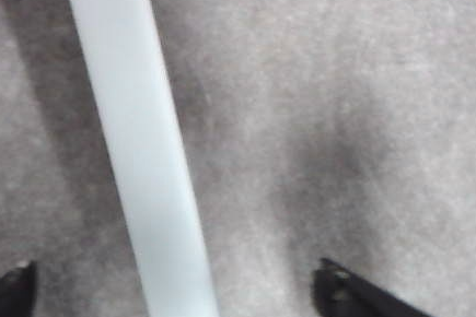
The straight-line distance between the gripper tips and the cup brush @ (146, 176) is 3.4cm.
